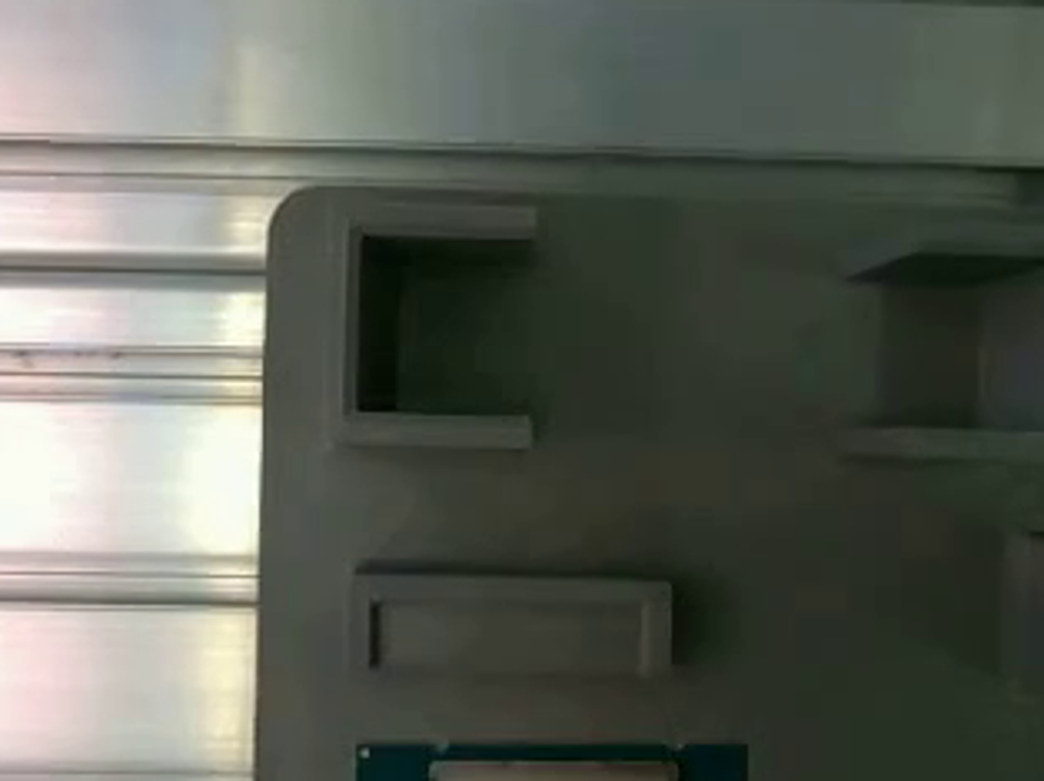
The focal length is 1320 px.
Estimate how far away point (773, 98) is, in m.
0.253
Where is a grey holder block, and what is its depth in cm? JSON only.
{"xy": [989, 314], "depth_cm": 24.3}
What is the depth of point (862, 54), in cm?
25.4
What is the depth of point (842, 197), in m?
0.255
